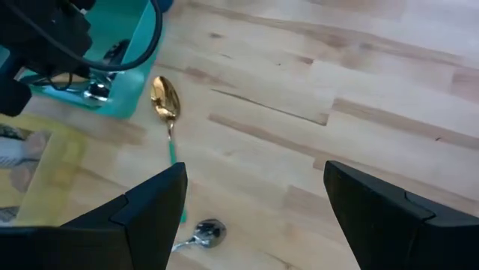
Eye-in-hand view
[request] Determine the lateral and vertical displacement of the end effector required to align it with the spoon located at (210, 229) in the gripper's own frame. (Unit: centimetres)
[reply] Left 4.3 cm and down 15.8 cm
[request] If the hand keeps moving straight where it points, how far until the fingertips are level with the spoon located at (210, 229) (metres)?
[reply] 0.142 m
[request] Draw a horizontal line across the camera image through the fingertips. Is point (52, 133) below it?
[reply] No
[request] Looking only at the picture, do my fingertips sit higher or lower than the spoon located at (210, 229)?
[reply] Higher
